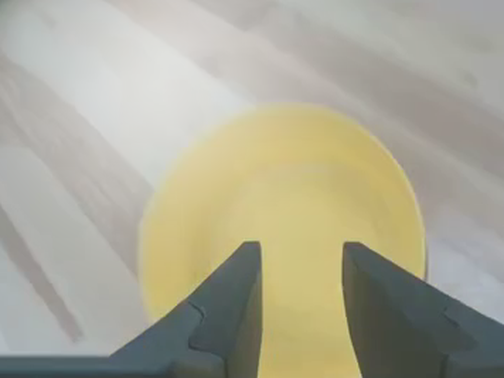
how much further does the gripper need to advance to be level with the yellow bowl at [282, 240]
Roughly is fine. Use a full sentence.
Projected onto the approach axis, the distance from the fingertips to the yellow bowl at [282, 240] comes to 11 centimetres.

